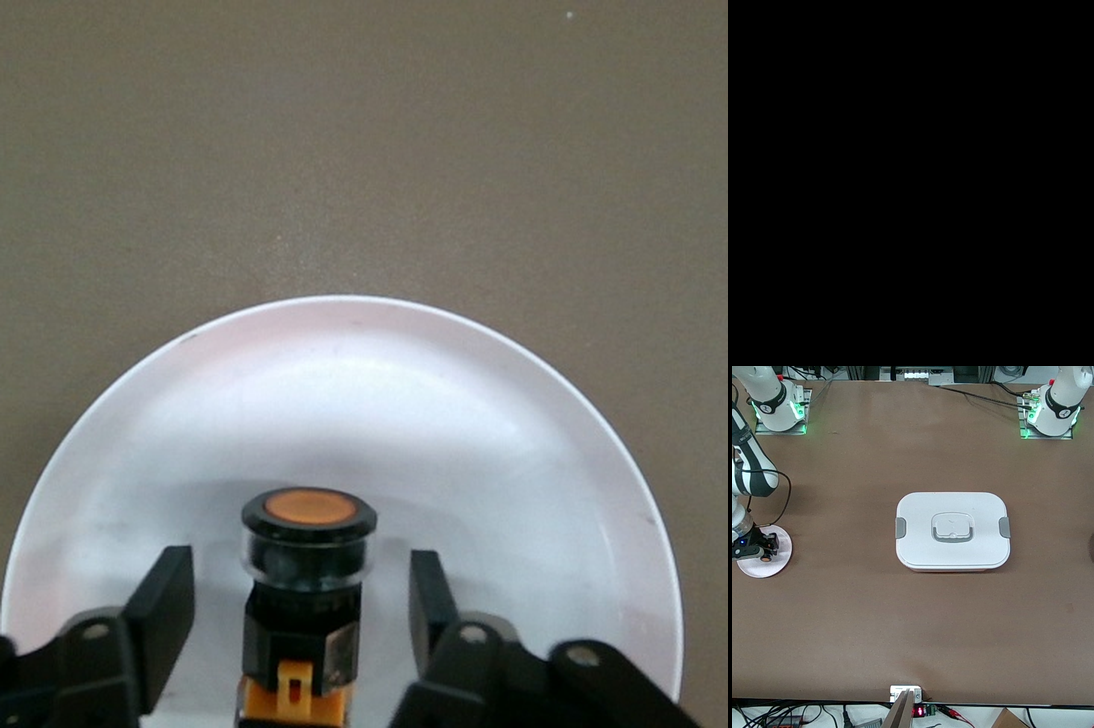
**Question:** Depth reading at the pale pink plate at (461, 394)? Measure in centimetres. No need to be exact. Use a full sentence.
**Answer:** Along the camera's viewing axis, the pale pink plate at (461, 394) is 17 centimeters out.

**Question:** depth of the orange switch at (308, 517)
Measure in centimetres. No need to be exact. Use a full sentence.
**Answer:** The z-distance from the camera to the orange switch at (308, 517) is 14 centimeters.

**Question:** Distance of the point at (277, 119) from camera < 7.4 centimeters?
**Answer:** nope

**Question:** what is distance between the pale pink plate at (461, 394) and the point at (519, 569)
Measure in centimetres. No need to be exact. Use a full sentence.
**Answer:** The straight-line distance between the pale pink plate at (461, 394) and the point at (519, 569) is 5 centimeters.

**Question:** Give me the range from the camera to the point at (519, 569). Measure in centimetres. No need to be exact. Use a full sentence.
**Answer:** Seen from the camera, the point at (519, 569) lies at a depth of 17 centimeters.

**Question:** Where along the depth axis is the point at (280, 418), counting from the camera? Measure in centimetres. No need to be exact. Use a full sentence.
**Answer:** In this image, the depth of the point at (280, 418) is roughly 17 centimeters.

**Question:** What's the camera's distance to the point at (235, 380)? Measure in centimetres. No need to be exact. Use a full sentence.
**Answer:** In camera coordinates, the point at (235, 380) has a depth of 17 centimeters.

